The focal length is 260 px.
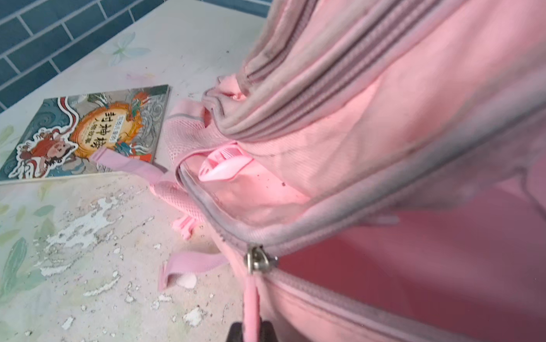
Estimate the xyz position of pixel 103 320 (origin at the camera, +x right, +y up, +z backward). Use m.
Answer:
(-0.174, -0.143, -0.245)

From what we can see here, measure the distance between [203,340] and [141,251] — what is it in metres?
0.118

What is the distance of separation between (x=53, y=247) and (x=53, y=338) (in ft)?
0.332

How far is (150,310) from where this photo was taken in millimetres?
250

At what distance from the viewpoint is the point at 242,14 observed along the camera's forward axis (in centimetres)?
58.0

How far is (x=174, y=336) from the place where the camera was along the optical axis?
236 millimetres

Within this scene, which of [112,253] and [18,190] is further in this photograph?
[18,190]

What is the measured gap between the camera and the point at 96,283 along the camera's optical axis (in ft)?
0.869

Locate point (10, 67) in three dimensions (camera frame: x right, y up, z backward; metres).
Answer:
(-0.514, 0.189, -0.473)

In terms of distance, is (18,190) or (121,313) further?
(18,190)

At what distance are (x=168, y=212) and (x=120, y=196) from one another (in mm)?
76

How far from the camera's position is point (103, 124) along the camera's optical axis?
402 mm

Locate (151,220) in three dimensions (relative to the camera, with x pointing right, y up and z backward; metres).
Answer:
(-0.150, -0.058, -0.306)

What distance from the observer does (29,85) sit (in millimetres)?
508

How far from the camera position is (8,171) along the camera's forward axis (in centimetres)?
35.5

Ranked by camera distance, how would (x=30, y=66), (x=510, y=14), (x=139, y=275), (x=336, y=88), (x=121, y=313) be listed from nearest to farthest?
(x=510, y=14) < (x=336, y=88) < (x=121, y=313) < (x=139, y=275) < (x=30, y=66)

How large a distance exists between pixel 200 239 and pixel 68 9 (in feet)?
1.869

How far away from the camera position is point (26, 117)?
0.428 metres

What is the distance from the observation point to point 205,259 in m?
0.270

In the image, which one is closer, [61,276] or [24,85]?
[61,276]

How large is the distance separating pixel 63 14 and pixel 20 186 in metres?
0.375

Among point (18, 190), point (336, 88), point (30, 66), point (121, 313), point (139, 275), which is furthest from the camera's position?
point (30, 66)

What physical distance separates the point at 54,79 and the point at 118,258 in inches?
16.50
